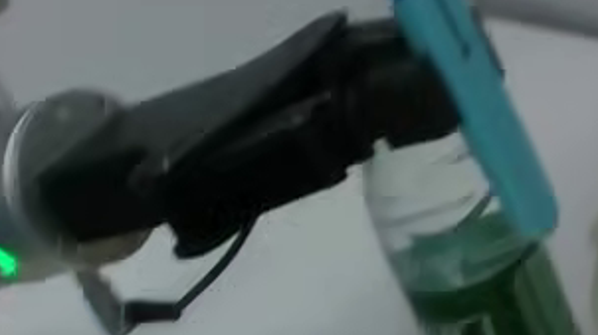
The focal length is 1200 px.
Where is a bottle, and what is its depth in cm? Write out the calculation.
Pixel: (480, 284)
Edge pixels: (417, 314), (547, 256)
Span in pixels = sqrt((547 - 417)^2 + (314 - 256)^2) = 142 px
Physical span ≈ 5.3 cm
Distance from the camera = focal length * physical span / span in pixels = 1200 * 5.3 / 142 = 44.8 cm
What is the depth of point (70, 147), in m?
0.41
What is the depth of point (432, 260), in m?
0.44
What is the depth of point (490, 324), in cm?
44.5
